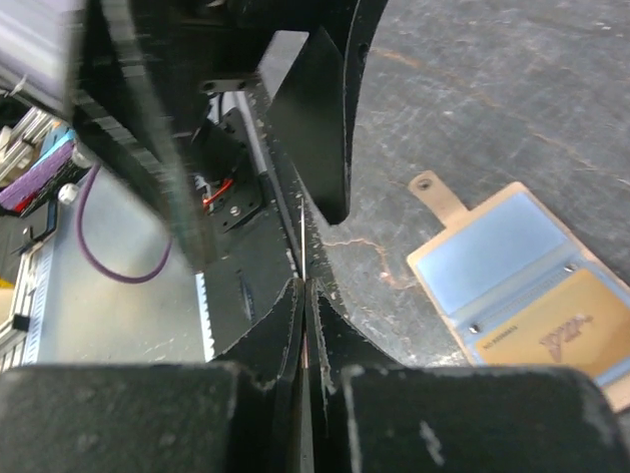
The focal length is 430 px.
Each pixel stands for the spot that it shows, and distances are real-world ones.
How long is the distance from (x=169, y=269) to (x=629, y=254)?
1.532 ft

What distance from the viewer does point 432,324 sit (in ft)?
1.054

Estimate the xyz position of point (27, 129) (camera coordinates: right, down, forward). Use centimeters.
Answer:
(-79.1, -29.4, 116.9)

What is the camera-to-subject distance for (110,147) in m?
0.169

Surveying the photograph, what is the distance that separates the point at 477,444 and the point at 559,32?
428mm

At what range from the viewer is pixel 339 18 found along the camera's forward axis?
0.601 ft

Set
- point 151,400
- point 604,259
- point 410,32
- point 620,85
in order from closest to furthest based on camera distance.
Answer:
point 151,400
point 604,259
point 620,85
point 410,32

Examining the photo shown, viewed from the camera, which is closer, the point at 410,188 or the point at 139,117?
the point at 139,117

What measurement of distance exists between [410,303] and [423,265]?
31 millimetres

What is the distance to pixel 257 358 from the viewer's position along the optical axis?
0.259 ft

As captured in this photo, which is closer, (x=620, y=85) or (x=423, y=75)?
(x=620, y=85)

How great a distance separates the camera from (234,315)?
1.435 ft

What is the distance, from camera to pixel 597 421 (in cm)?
3.1

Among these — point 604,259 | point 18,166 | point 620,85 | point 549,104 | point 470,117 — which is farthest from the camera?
point 18,166

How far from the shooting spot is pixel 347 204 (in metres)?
0.209

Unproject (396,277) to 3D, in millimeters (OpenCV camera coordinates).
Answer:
(66, 33, 355)

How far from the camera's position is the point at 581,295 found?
10.43 inches

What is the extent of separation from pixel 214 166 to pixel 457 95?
0.919ft

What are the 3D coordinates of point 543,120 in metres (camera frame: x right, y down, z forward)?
(0.178, -0.090, 0.338)

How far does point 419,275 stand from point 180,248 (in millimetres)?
220

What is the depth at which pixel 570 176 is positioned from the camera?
1.010ft
